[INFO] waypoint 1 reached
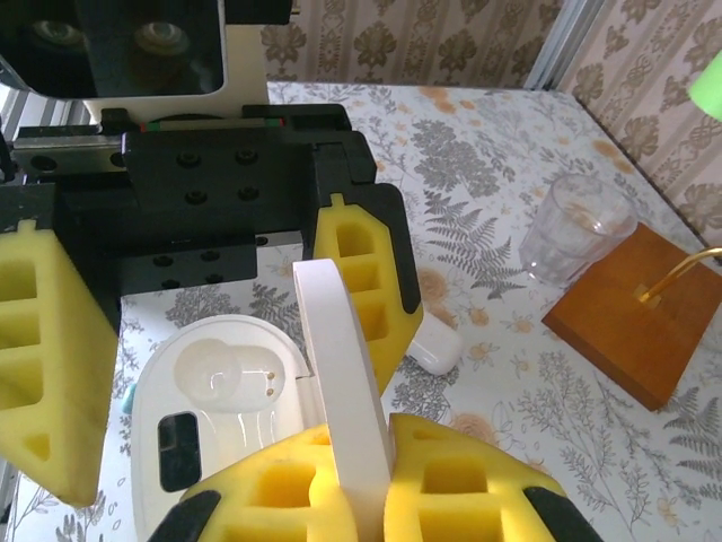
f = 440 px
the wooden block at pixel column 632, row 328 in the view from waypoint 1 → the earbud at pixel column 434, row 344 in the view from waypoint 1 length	20.4 centimetres.
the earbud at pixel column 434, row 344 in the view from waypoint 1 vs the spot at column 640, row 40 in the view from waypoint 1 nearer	The earbud at pixel column 434, row 344 in the view from waypoint 1.
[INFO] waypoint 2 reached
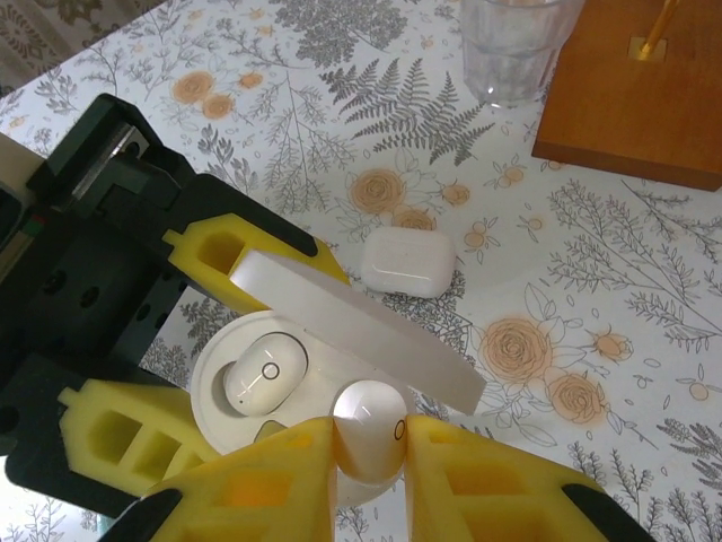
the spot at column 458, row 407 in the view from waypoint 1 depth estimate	35.7 centimetres.
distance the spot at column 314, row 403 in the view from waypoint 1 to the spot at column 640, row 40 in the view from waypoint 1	75.4 centimetres.
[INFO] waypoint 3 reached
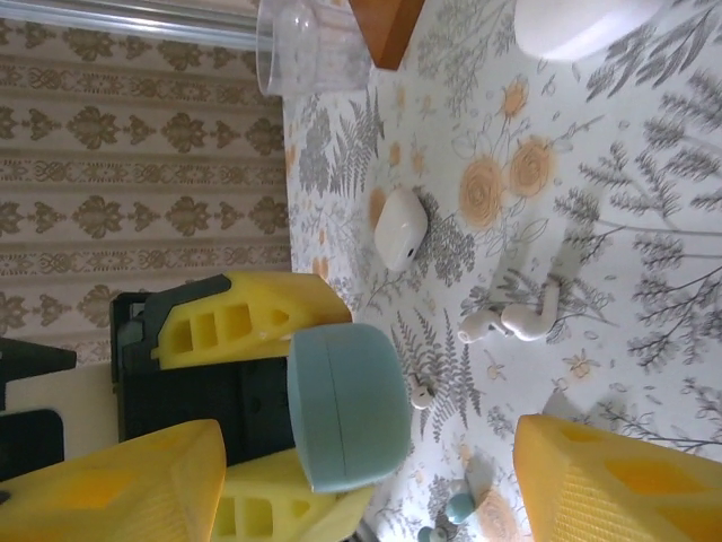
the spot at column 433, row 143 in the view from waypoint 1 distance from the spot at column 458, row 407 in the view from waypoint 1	35.2 centimetres.
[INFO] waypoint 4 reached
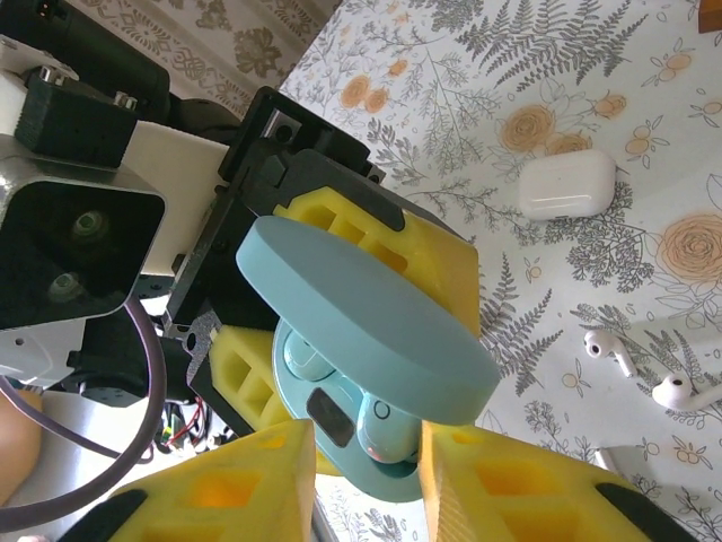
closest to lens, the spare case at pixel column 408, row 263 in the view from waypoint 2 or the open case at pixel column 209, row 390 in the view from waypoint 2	The open case.
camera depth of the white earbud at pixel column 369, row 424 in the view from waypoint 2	8.9 centimetres.
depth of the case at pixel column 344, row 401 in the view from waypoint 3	9.8 centimetres.
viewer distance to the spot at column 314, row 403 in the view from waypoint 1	10.0 centimetres.
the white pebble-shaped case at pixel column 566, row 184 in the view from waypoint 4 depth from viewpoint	28.2 centimetres.
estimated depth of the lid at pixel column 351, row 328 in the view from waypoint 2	7.8 centimetres.
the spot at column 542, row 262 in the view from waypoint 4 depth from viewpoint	29.7 centimetres.
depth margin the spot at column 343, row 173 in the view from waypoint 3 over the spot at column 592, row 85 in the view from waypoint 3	28.7 centimetres.
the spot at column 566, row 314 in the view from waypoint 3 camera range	20.3 centimetres.
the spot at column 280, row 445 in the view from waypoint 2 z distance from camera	7.7 centimetres.
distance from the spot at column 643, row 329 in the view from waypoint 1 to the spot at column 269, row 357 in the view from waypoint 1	43.0 centimetres.
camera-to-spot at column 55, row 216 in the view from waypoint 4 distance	9.8 centimetres.
